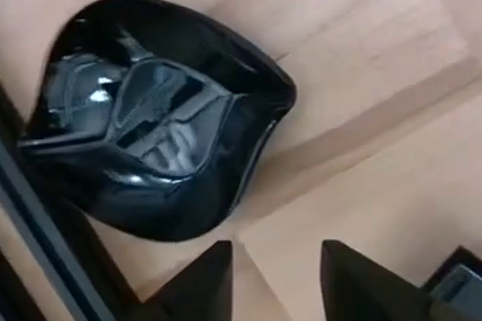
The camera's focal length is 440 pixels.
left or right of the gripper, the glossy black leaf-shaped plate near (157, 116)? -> left
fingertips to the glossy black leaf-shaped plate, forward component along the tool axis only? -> 5.1 centimetres
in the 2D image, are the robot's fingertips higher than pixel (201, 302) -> yes
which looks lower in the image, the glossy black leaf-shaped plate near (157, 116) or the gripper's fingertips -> the gripper's fingertips
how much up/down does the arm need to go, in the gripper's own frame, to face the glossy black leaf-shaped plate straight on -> up 2.5 centimetres
